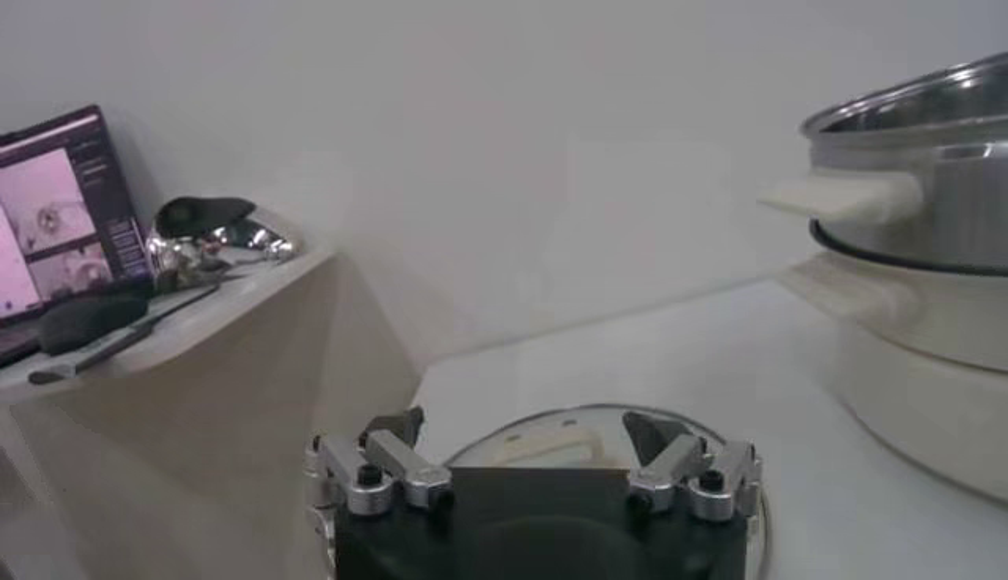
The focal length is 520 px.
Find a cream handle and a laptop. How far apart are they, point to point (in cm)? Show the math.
Cream handle: pixel (873, 197), depth ≈ 25.1 cm
Laptop: pixel (71, 240), depth ≈ 69.8 cm
Gap in the image plane ≈ 77.2 cm
Depth gap = 69.8 - 25.1 = 44.7 cm
Distance = √(gap in the image plane² + depth gap²) = √(77.2² + 44.7²) = 89.2 cm
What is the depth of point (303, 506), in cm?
85.9
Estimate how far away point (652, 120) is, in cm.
63.6
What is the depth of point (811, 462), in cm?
37.0
